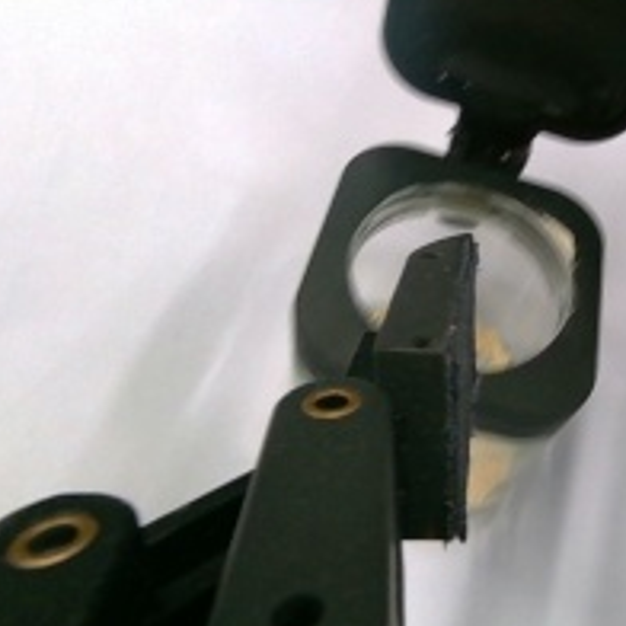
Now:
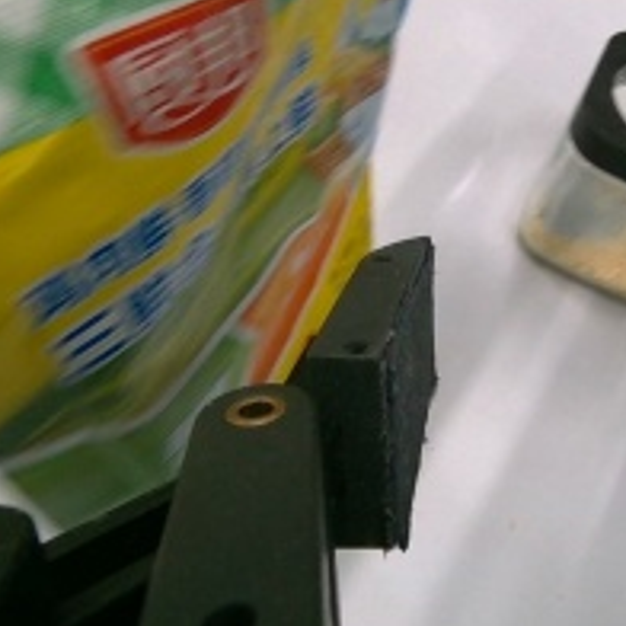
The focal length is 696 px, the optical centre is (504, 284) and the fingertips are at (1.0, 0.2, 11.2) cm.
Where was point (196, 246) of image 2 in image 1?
out of view
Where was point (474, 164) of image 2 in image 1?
[224, 341]
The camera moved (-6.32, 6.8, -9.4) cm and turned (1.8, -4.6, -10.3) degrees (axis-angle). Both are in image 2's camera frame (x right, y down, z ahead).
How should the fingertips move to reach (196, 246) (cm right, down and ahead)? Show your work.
In image 1: out of view, so can't triangulate
Depth ≈ 9.9 cm
Right of the camera = (x - centre x) · depth / focal length = (196 - 504) · 9.9 / 696 = -4.4 cm
Down from the camera = (y - centre y) · depth / focal length = (246 - 284) · 9.9 / 696 = -0.5 cm
From the fingertips = (right, down, depth) - fingertips = (-4.4, -0.5, 9.9) - (1.0, 0.2, 11.2) = (-5.4, -0.7, -1.3) cm
Between the fingers? no
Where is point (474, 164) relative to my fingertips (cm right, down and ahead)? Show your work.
In image 1: (224, 341)
Lens distortion: small
Without the rotation = (224, 341) rotated by (-1.8, 4.6, 10.3) degrees = (279, 316)
Disparity in x = 279 - 474 = -195 px
Pixels from centre = 279 - 504 = -225 px
Depth = (focal length · move right - pixels from centre · move ahead) / disparity = (696 · (-6.32) - (-225) · (-9.4)) / (-195) = (-4398.72 - 2115) / (-195) = -6513.72 / (-195) = 33.4 cm
Right of the camera = (x - centre x) · depth / focal length = (474 - 504) · 33.4 / 696 = -1.4 cm
Down from the camera = (y - centre y) · depth / focal length = (164 - 284) · 33.4 / 696 = -5.8 cm
From the fingertips = (right, down, depth) - fingertips = (-1.4, -5.8, 33.4) - (1.0, 0.2, 11.2) = (-2.4, -6.0, 22.2) cm
Between the fingers? no
